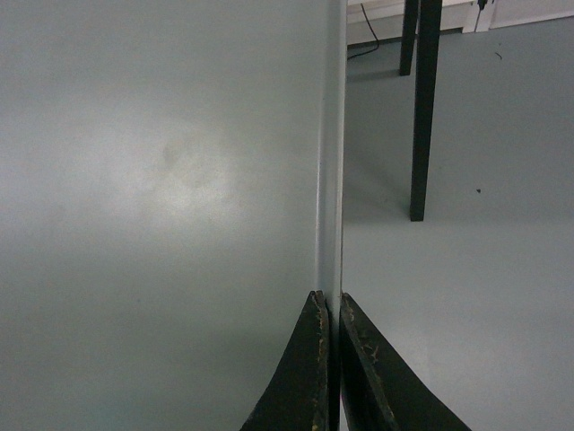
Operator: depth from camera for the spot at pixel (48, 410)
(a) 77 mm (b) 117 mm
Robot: (b)
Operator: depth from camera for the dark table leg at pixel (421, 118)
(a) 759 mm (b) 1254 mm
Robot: (a)
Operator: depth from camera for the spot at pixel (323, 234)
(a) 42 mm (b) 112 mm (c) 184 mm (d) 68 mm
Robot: (b)
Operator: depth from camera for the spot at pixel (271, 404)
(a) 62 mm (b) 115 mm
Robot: (a)
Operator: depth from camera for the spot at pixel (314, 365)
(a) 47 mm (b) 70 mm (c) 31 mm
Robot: (b)
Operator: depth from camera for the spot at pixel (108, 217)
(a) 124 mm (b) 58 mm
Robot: (a)
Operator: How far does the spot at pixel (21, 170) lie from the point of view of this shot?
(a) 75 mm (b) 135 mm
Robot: (b)
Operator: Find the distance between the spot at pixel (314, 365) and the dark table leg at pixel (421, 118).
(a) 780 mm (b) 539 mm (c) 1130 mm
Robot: (a)
